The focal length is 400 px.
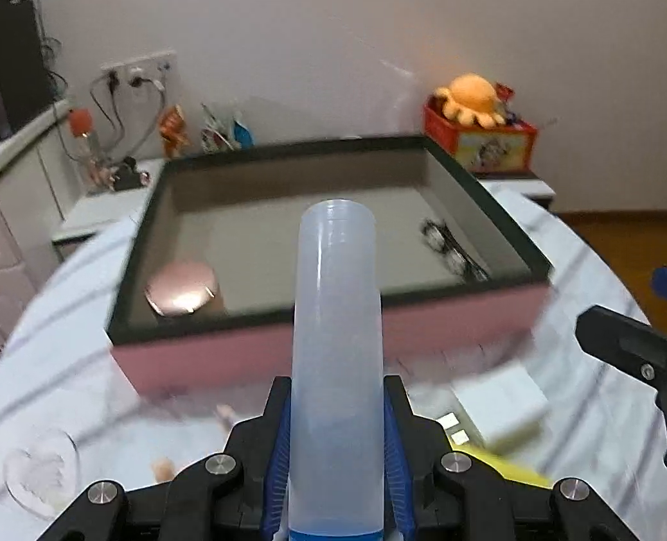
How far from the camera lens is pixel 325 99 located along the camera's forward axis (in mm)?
1161

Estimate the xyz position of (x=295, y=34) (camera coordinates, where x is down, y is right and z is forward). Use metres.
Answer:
(-0.702, -0.112, 1.021)

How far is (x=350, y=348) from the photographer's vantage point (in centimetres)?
10.8

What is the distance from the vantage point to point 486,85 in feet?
3.354

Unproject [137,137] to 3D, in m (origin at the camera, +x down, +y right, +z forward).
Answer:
(-0.433, -0.629, 1.113)

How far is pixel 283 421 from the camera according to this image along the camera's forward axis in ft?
0.313

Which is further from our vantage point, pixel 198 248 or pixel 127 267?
pixel 198 248

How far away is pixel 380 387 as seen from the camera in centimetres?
10.9

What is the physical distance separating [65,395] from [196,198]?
237mm

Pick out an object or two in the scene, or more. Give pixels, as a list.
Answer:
- clear tube (337,378)

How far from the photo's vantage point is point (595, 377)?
227mm

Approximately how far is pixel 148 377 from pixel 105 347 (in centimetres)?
6.4

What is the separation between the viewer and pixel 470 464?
72 mm

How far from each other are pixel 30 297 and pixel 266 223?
0.834 meters

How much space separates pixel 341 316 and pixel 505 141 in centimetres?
119.0

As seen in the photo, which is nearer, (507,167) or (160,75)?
(160,75)

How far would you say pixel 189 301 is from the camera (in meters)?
0.219

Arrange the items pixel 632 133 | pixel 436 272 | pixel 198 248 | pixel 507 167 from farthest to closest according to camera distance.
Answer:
pixel 632 133
pixel 507 167
pixel 198 248
pixel 436 272
